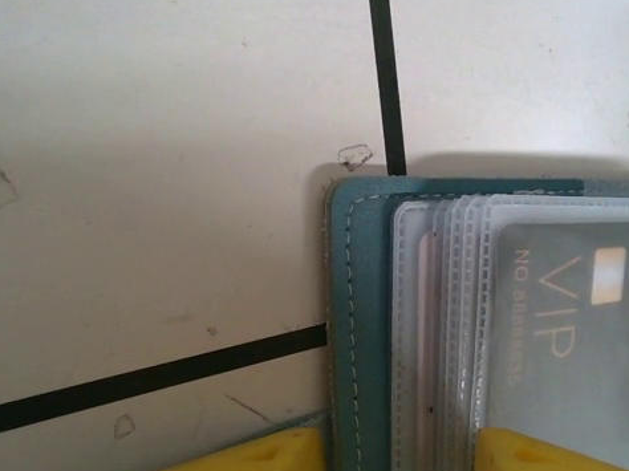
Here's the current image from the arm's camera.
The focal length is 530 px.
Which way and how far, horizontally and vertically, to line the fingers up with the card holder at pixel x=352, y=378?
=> left: 8 mm / up: 13 mm
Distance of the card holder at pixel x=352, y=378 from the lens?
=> 92 mm
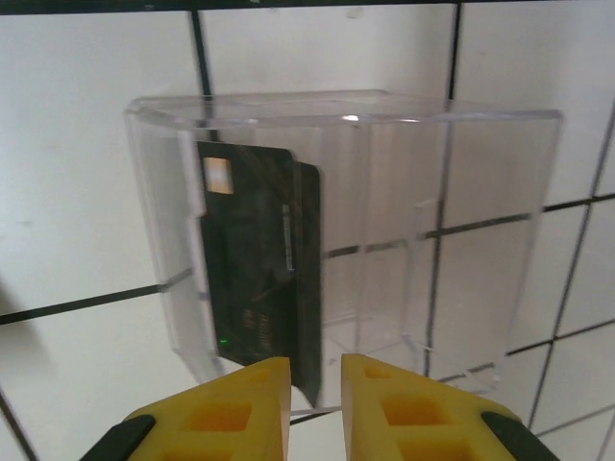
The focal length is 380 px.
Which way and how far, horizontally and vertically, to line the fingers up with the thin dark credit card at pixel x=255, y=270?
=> left: 19 mm / up: 9 mm
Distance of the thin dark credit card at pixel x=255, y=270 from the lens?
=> 120 mm
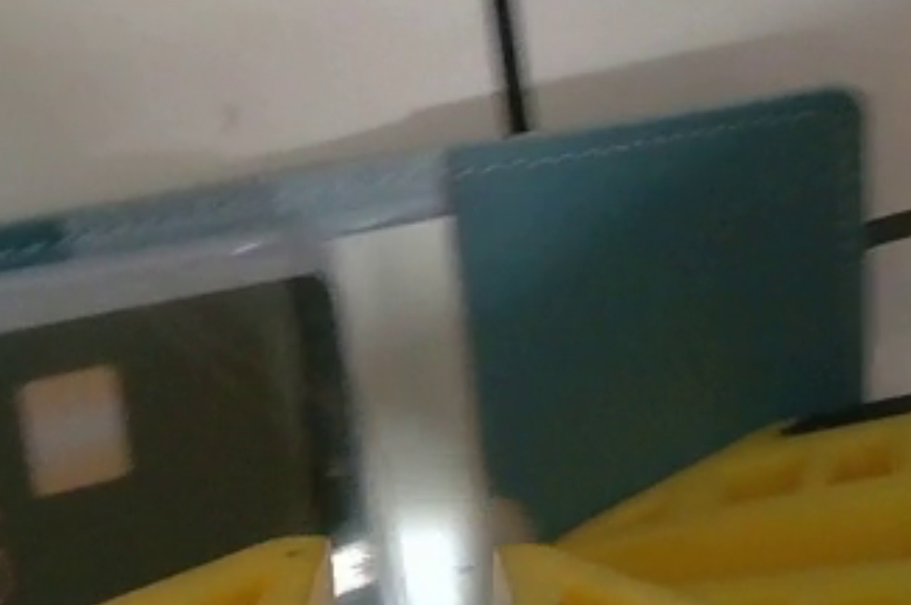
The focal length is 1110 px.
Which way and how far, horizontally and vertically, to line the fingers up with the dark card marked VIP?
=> left: 36 mm / up: 2 mm
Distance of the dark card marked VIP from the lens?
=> 106 mm
